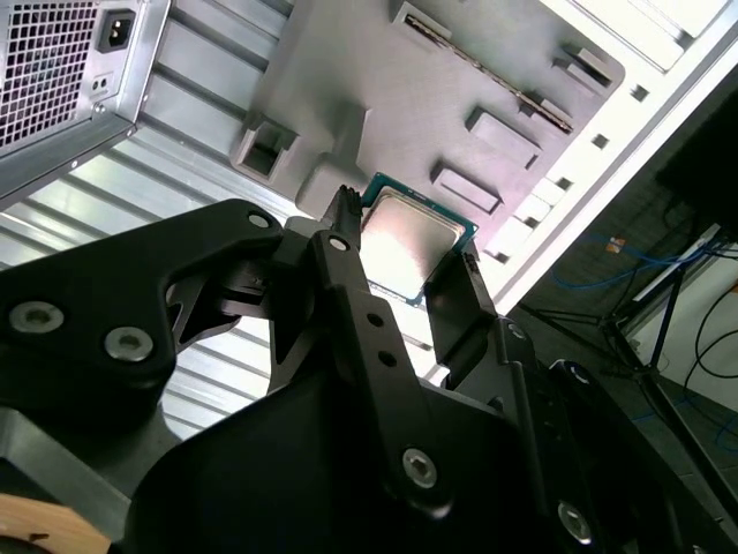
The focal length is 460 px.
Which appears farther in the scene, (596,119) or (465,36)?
(596,119)

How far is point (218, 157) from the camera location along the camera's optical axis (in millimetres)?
360

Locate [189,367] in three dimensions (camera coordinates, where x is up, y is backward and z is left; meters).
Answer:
(-0.099, -0.482, 0.189)

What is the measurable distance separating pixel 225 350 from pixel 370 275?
352 mm

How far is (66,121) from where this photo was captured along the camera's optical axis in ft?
0.896

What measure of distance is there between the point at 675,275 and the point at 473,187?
3.417ft

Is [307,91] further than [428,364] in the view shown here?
No

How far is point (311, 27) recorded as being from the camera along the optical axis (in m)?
0.304

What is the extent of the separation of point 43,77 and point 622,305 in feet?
5.076

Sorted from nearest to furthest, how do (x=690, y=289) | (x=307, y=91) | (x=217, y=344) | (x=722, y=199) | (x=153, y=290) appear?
(x=153, y=290) → (x=307, y=91) → (x=217, y=344) → (x=722, y=199) → (x=690, y=289)

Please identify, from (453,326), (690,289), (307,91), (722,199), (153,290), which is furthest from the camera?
(690,289)

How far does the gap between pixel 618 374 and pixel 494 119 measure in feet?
4.902

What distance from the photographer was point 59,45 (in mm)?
230

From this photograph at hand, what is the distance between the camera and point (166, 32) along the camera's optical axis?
0.312 m

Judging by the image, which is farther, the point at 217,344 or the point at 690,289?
the point at 690,289

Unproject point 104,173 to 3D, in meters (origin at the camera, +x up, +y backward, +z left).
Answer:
(0.082, -0.369, 0.215)

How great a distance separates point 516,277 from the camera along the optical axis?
0.412m

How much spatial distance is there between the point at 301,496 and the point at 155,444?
23 millimetres

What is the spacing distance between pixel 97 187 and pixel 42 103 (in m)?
0.147

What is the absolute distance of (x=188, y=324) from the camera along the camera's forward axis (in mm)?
107

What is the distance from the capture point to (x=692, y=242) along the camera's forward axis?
3.507 feet

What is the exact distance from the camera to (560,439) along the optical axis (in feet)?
0.279

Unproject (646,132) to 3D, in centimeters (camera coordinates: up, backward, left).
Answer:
(10.7, -34.1, -21.0)
